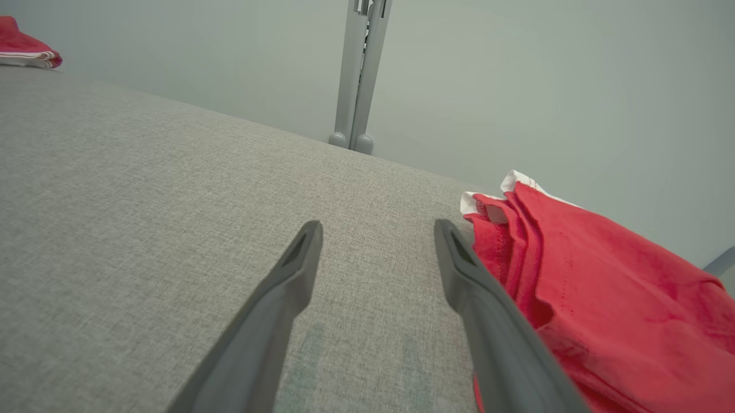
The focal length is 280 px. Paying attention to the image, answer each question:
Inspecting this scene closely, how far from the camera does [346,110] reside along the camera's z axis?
58.9cm

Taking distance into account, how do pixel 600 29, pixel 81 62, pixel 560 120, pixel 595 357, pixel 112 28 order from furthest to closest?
pixel 81 62 > pixel 112 28 > pixel 560 120 > pixel 600 29 > pixel 595 357

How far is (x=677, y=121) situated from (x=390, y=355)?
0.71m

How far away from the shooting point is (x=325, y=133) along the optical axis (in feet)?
2.05

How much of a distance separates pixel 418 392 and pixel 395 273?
6.4 centimetres

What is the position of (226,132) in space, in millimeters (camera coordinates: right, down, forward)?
(-141, -73, 281)

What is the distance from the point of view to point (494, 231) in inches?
6.09

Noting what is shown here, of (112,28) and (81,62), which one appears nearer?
(112,28)

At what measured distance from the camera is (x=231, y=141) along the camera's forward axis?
0.866 feet

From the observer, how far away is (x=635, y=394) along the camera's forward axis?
0.326 ft

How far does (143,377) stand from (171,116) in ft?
0.88

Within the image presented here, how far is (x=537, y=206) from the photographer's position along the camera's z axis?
0.565 ft

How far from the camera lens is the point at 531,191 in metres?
0.20

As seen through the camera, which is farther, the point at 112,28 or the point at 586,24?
the point at 112,28

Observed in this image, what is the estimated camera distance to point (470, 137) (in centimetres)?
58.5

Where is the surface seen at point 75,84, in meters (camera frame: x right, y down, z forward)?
(-0.336, -0.139, 0.306)

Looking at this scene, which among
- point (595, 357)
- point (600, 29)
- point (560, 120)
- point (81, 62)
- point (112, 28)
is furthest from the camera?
point (81, 62)

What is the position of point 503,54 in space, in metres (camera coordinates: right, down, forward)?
(0.241, -0.264, 0.489)

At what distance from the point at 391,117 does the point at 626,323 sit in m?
0.53

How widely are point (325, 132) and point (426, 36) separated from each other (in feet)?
0.89

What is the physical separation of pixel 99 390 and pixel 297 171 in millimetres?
180

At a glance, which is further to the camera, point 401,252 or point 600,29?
point 600,29

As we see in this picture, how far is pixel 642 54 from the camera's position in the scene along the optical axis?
1.461ft
